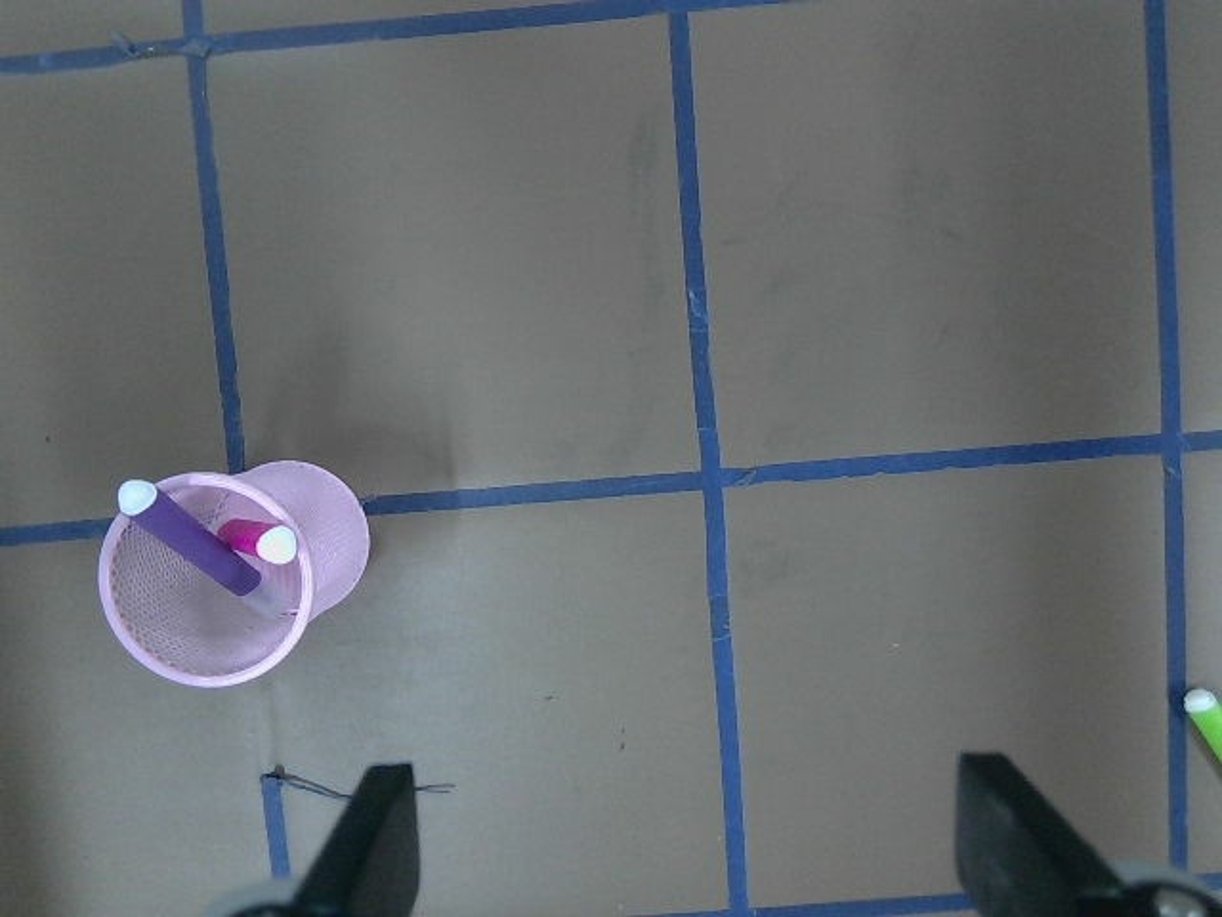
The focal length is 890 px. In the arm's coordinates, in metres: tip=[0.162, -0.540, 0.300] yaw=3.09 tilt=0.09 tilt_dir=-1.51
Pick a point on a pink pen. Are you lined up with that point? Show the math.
Pink pen: at (270, 543)
Going straight down, the gripper lands at: (647, 558)
Offset right in the picture ≈ -0.153 m
Offset up in the picture ≈ 0.023 m
Picture right, in the arm's axes = (cos(yaw), sin(yaw)) = (cos(3.09), sin(3.09)) = (-0.999, 0.052)
Picture up, in the arm's axes = (-sin(yaw), cos(yaw)) = (-0.052, -0.999)
Move = offset right × picture right + offset up × picture up = -0.153 × (-0.999, 0.052) + 0.023 × (-0.052, -0.999) = (0.152, -0.031) m
Target = tip + move = (0.162, -0.540) + (0.152, -0.031) = (0.314, -0.571) m
Length of the move = √(0.152² + (-0.031)²) = 0.155 m
Lined up (within 0.02 m)? 0.155 ≥ 0.02, so no
